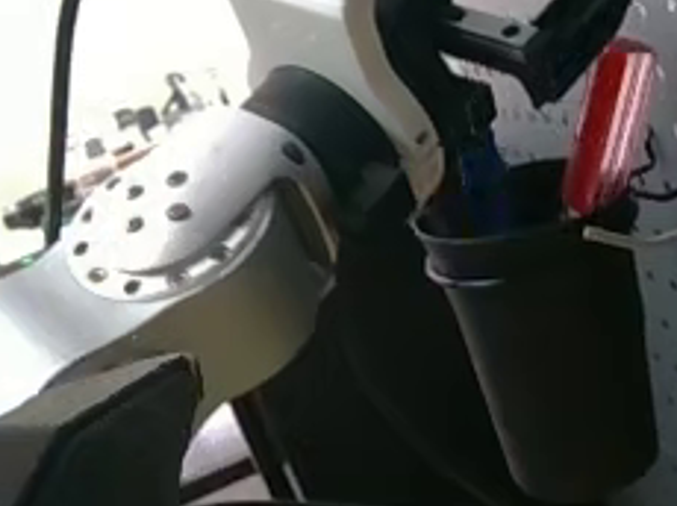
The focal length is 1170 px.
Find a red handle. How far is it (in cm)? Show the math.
Location: (607, 127)
Opposite edges: (591, 215), (638, 42)
Size in pixels = sqrt((638 - 591)^2 + (215 - 42)^2) = 179 px
Actual size: about 5.9 cm
Distance from the camera = focal length * actual size / size in pixels = 1170 * 5.9 / 179 = 38.6 cm
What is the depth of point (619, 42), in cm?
38.5
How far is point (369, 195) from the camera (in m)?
0.312
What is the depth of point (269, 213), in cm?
28.6
